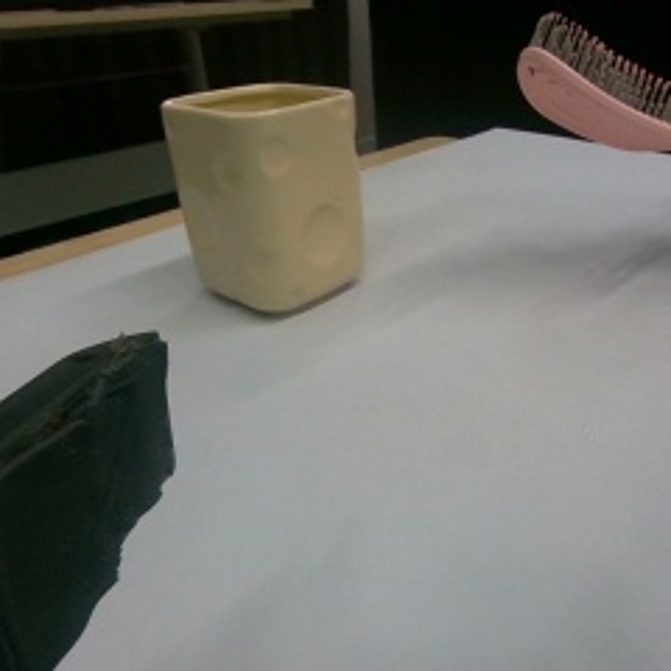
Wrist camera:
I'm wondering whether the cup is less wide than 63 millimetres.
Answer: nope
